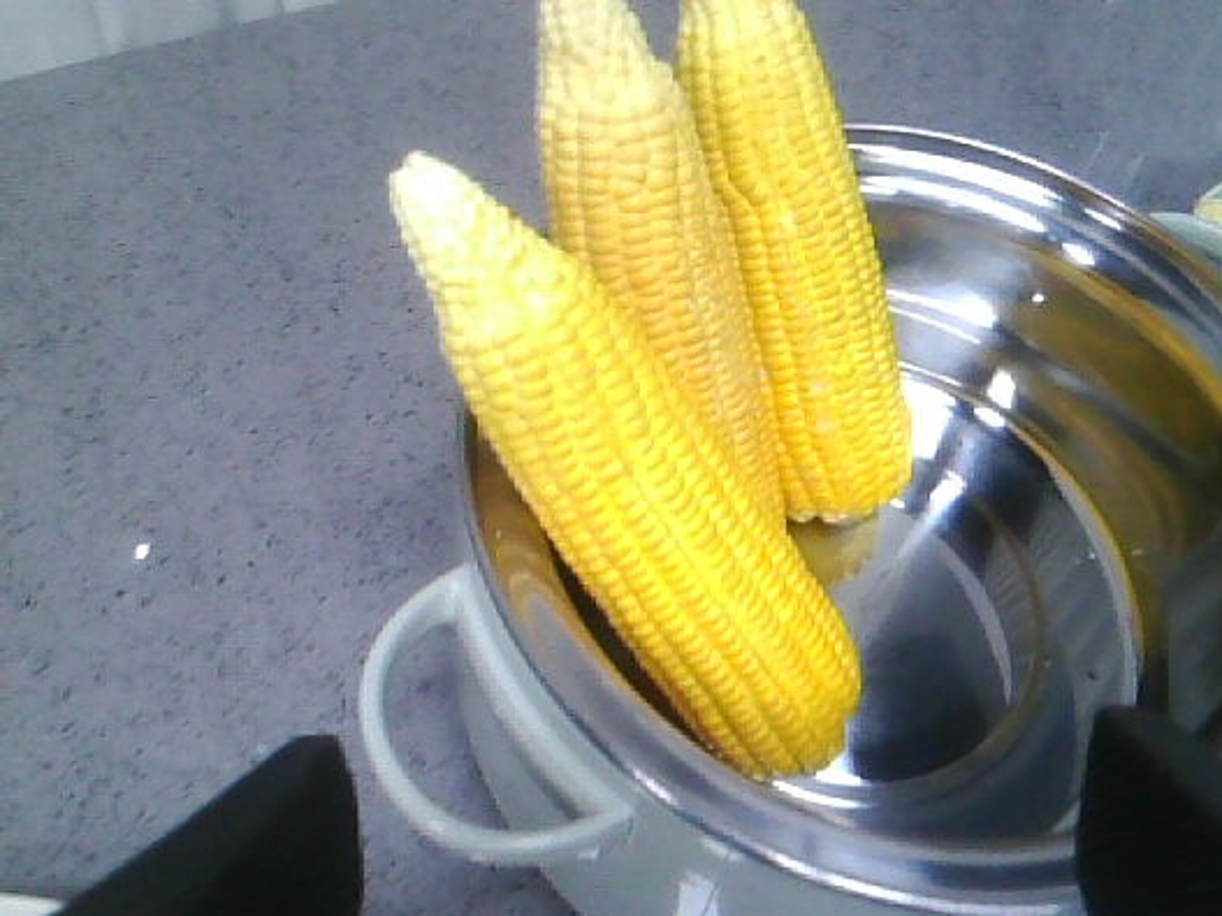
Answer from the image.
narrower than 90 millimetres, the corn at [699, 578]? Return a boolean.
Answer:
true
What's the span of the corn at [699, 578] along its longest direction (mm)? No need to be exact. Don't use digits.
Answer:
one hundred eighty-three millimetres
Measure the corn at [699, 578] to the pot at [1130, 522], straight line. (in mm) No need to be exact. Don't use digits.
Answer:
one hundred sixty-six millimetres
